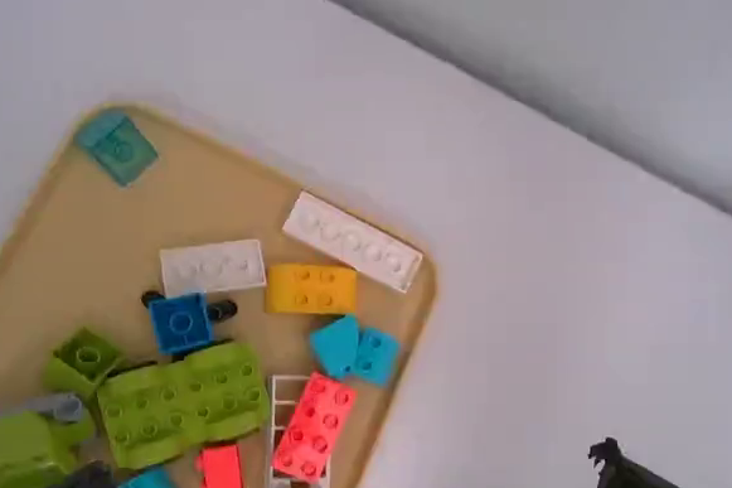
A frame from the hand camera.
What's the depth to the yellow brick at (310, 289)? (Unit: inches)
12.8 in.
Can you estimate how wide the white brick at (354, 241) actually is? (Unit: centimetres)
3.2 cm.
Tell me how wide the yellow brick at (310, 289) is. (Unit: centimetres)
3.3 cm.
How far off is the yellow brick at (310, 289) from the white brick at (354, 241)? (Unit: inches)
1.9 in.
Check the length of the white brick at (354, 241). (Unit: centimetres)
9.6 cm.
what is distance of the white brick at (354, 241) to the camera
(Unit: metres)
0.341 m.
